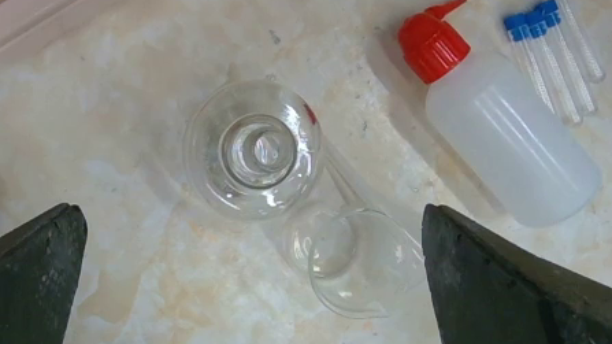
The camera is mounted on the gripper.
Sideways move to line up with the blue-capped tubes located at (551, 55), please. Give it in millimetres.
205 mm right.
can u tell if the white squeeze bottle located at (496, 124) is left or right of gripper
Right.
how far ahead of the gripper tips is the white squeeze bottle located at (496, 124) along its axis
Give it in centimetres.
Roughly 15.0 cm.
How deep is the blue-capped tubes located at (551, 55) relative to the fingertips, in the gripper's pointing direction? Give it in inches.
Roughly 8.8 in.
